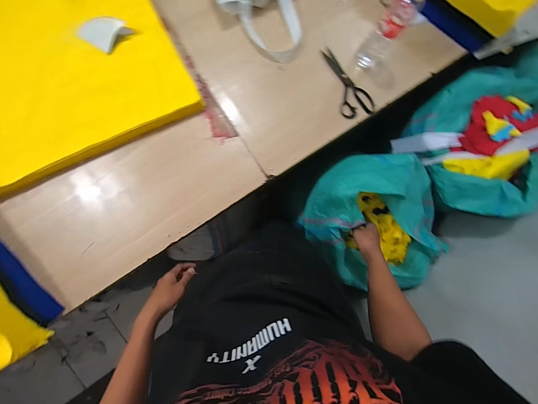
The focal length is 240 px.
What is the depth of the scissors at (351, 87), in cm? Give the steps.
Edges: (326, 47), (349, 119)
Actual size parallel to the image plane ≈ 21.4 cm
Apparent size = √((349 - 326)² + (119 - 47)²) = 76 px
Depth = focal length × actual size / apparent size = 240 × 21.4 / 76 = 67.6 cm
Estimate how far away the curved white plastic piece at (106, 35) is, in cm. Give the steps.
Edges: (76, 33), (136, 32)
Actual size parallel to the image plane ≈ 13.9 cm
Apparent size = √((136 - 76)² + (33 - 32)²) = 60 px
Depth = focal length × actual size / apparent size = 240 × 13.9 / 60 = 55.6 cm
